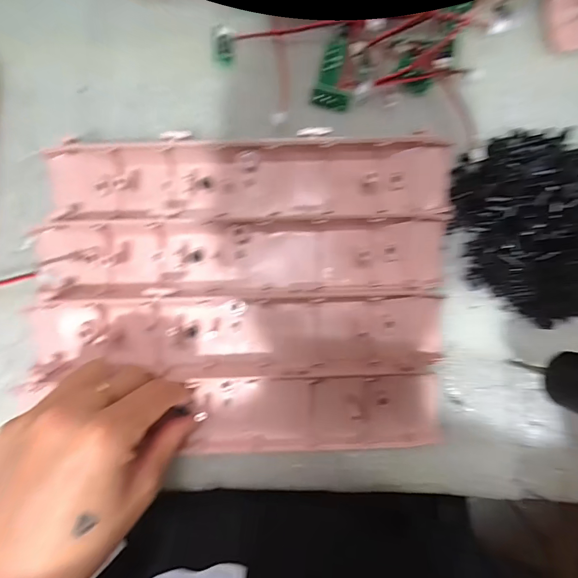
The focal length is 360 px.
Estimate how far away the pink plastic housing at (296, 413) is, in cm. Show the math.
Edges: (197, 410), (437, 408)
Real size ≈ 15.9 cm
Size in pixels = √((437 − 197)² + (410 − 408)²) = 240 px
Distance = focal length × real size ÷ size in pixels = 360 × 15.9 ÷ 240 = 23.9 cm
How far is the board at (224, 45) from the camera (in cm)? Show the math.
Edges: (223, 26), (223, 64)
Real size ≈ 2.9 cm
Size in pixels = 64 − 26 = 38 px
Distance = focal length × real size ÷ size in pixels = 360 × 2.9 ÷ 38 = 27.5 cm
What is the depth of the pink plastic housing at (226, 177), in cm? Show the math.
Edges: (50, 177), (451, 177)
Real size ≈ 27.6 cm
Size in pixels = 451 − 50 = 401 px
Distance = focal length × real size ÷ size in pixels = 360 × 27.6 ÷ 401 = 24.8 cm
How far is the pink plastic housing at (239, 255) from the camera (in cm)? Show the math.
Edges: (45, 260), (441, 258)
Real size ≈ 26.7 cm
Size in pixels = √((441 − 45)² + (260 − 258)²) = 396 px
Distance = focal length × real size ÷ size in pixels = 360 × 26.7 ÷ 396 = 24.3 cm
